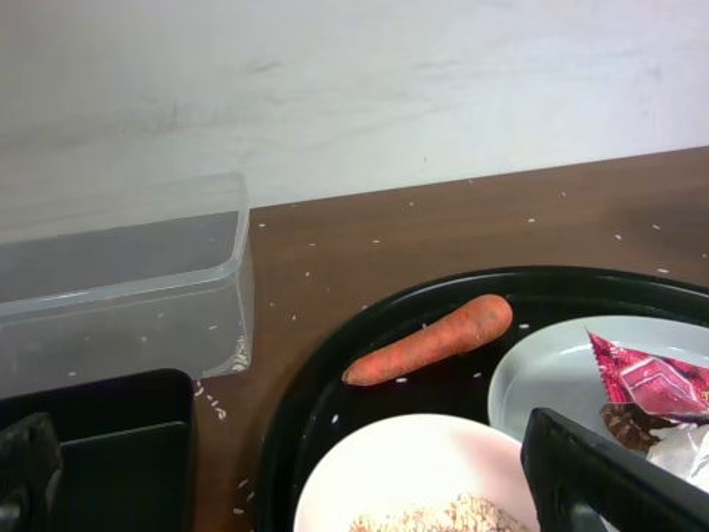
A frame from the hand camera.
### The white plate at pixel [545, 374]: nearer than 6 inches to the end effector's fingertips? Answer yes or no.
No

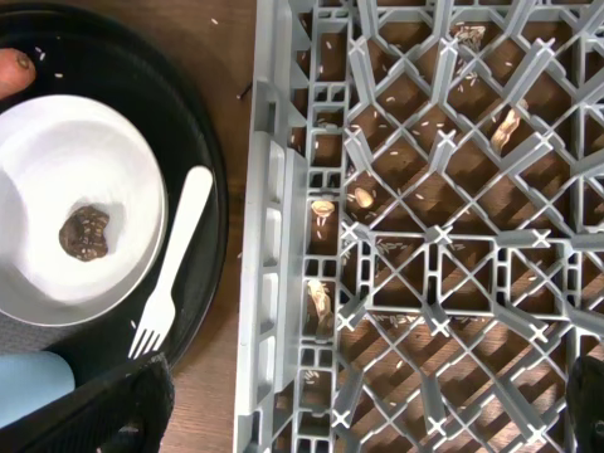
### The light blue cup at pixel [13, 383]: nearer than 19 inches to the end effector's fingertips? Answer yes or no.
Yes

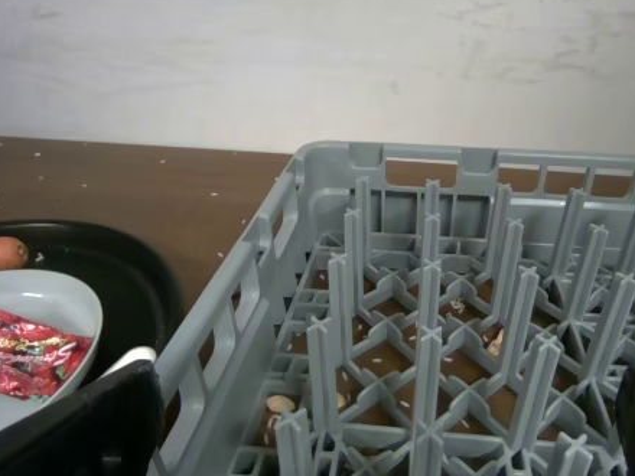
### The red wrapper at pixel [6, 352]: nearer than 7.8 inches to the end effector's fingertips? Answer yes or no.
No

